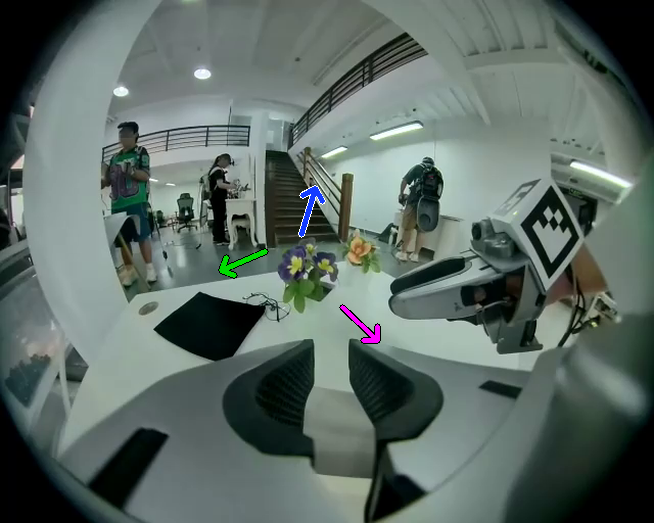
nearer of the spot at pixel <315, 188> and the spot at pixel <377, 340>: the spot at pixel <377, 340>
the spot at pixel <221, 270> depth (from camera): 5.1 ft
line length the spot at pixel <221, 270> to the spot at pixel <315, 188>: 9.8 ft
